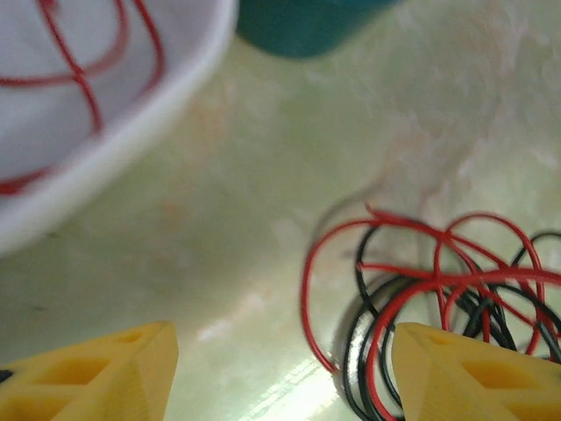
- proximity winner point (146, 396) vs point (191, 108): point (146, 396)
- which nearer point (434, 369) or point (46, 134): point (434, 369)
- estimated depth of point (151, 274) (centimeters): 15.4
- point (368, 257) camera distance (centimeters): 18.7
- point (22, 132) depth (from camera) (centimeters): 14.4
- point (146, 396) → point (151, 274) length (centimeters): 8.4
